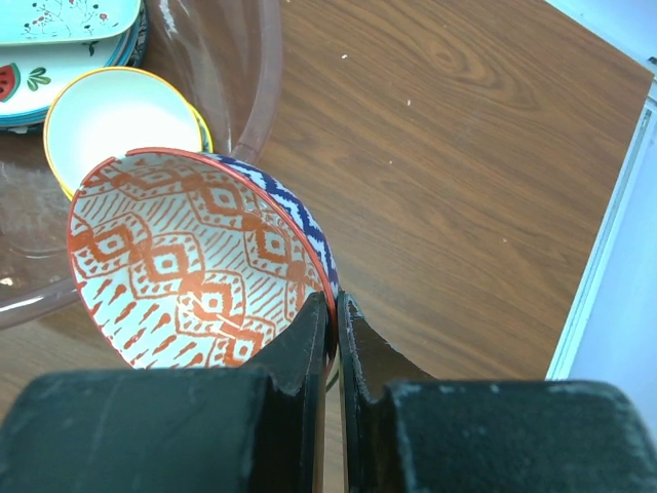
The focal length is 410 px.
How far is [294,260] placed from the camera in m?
0.179

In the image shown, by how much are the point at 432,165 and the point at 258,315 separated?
1.013 feet

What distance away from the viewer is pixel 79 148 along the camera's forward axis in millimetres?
302

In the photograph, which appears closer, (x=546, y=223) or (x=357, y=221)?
(x=357, y=221)

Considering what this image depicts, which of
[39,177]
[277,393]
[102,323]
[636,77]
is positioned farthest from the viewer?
[636,77]

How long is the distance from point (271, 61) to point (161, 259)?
0.142m

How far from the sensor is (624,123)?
0.497 meters

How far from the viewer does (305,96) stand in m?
0.420

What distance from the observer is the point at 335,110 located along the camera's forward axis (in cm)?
42.4

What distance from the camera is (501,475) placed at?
0.095 ft

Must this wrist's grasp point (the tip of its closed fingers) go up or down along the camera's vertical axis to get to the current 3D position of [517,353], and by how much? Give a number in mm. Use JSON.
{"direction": "down", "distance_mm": 87}

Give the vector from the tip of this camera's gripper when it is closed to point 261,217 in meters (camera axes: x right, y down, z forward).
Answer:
(-0.031, -0.033, 0.022)

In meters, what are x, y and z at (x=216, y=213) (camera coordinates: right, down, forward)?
(-0.052, -0.017, 0.173)

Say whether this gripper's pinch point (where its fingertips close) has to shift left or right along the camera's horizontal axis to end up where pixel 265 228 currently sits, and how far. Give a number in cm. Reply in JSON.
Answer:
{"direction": "left", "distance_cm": 3.0}

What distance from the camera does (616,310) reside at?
1.507 feet

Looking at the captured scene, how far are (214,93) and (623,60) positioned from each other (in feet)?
1.681

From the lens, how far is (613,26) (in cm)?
52.4

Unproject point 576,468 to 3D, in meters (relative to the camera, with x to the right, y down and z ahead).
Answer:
(0.018, 0.016, 0.029)

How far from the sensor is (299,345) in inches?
3.66

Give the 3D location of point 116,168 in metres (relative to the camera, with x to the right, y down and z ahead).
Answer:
(-0.078, -0.030, 0.142)

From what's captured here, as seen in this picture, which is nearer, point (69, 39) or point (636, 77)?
point (69, 39)

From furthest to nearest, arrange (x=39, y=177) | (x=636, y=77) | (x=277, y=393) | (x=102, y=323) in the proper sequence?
1. (x=636, y=77)
2. (x=39, y=177)
3. (x=102, y=323)
4. (x=277, y=393)

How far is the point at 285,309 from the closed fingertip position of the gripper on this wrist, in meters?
0.043

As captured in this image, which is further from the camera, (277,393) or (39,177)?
(39,177)

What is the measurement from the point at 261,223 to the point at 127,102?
8.41 inches

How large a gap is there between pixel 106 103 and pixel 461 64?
0.373m

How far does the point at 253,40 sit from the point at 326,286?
239 mm
